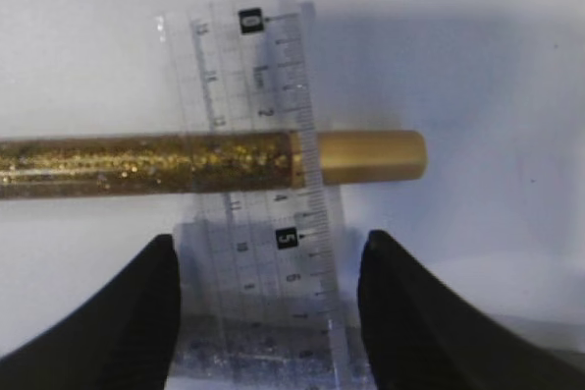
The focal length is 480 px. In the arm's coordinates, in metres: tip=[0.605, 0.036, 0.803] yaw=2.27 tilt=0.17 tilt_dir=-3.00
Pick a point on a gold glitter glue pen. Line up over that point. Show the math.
Gold glitter glue pen: at (134, 166)
Going straight down, the gripper lands at: (265, 231)
Offset right in the image ≈ -0.032 m
Offset up in the image ≈ 0.021 m
Image right, in the arm's axes = (cos(yaw), sin(yaw)) = (cos(2.27), sin(2.27)) = (-0.644, 0.765)
Image up, in the arm's axes = (-sin(yaw), cos(yaw)) = (-0.765, -0.644)
Move = offset right * image right + offset up * image up = -0.032 * (-0.644, 0.765) + 0.021 * (-0.765, -0.644) = (0.005, -0.038) m
Target = tip + move = (0.605, 0.036) + (0.005, -0.038) = (0.610, -0.002) m
Length of the move = sqrt(0.005^2 + (-0.038)^2) = 0.038 m
Lined up before moving (within 0.02 m)? 0.038 >= 0.02, so no
